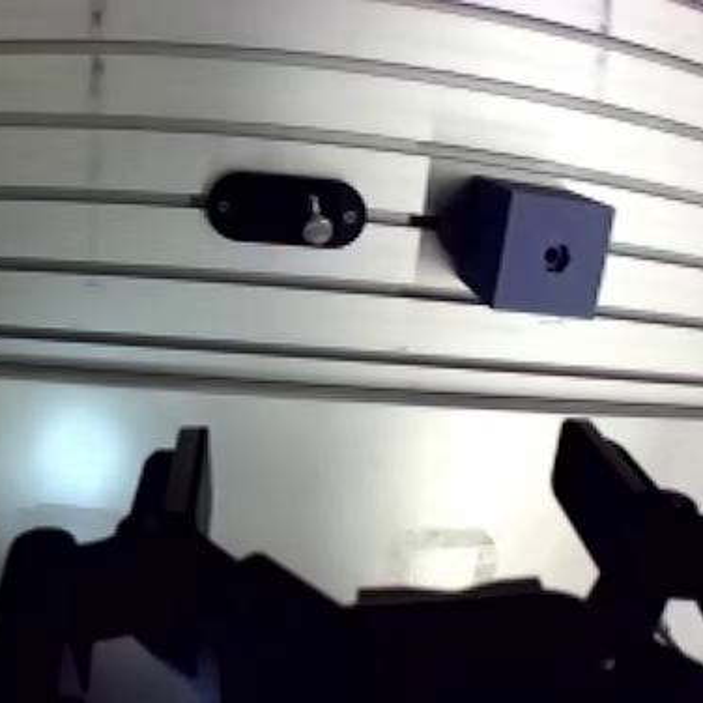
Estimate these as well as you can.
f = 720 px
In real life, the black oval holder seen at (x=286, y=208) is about 4 in long.
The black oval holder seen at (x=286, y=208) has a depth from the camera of 18 in.
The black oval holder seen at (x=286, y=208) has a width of 2 in.
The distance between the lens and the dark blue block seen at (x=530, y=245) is 16 in.
